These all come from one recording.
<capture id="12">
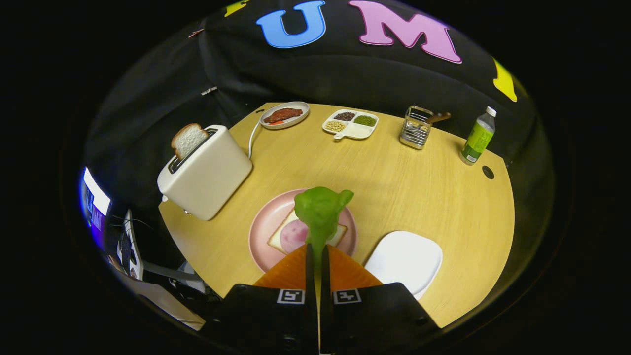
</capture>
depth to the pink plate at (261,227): 296mm
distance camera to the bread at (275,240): 268mm
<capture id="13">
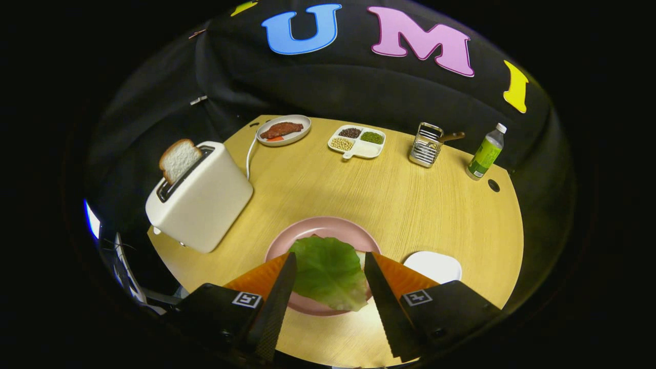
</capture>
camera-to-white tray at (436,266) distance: 245mm
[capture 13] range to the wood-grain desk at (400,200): 355mm
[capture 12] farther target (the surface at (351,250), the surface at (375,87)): The surface at (375,87)
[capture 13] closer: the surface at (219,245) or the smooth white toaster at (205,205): The smooth white toaster at (205,205)
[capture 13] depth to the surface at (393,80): 413mm
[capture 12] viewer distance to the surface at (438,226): 253mm
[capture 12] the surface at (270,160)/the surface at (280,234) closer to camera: The surface at (280,234)
